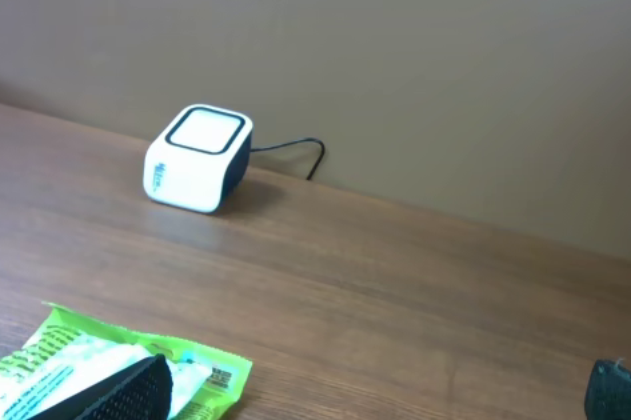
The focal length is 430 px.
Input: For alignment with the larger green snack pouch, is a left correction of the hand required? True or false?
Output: true
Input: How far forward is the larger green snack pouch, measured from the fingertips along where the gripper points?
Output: 13.2 cm.
